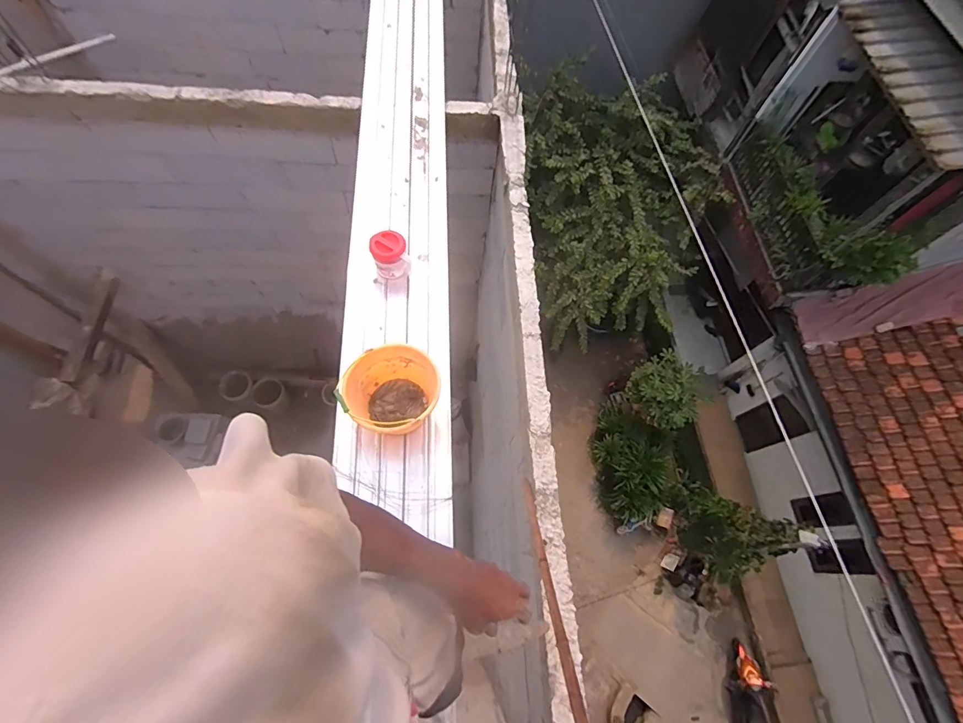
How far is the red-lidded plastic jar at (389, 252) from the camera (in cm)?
168.9
